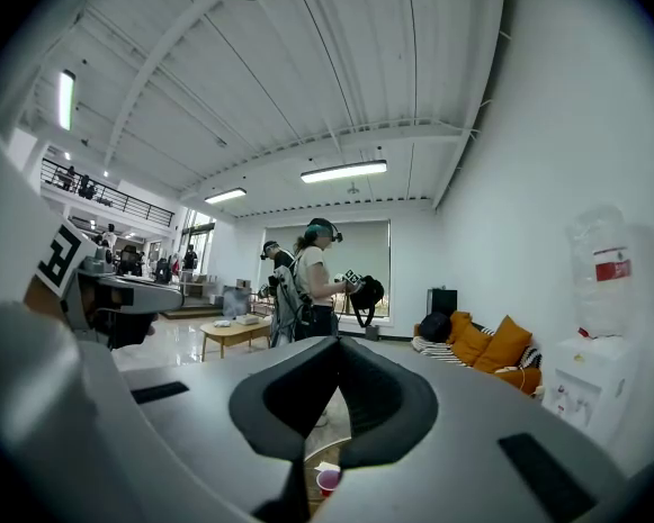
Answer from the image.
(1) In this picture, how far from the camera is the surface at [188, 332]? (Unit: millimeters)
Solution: Maybe 2474 millimeters.
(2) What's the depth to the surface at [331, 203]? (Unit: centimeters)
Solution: It's 378.7 centimeters away.
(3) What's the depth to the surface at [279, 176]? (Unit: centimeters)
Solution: Around 279.4 centimeters.
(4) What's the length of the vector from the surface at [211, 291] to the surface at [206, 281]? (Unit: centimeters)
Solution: My estimate is 35.8 centimeters.
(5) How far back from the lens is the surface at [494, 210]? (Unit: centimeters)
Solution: 116.5 centimeters, roughly.
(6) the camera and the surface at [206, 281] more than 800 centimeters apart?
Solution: No.
